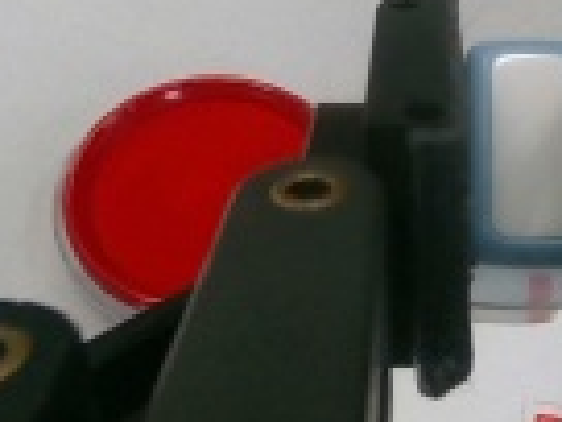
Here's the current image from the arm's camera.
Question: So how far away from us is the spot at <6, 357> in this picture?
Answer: 68 mm

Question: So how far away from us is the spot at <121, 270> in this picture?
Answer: 238 mm

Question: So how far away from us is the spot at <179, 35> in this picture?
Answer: 296 mm

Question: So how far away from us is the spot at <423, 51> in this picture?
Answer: 97 mm

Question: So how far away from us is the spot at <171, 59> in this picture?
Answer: 291 mm

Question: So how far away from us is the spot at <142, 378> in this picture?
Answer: 81 mm

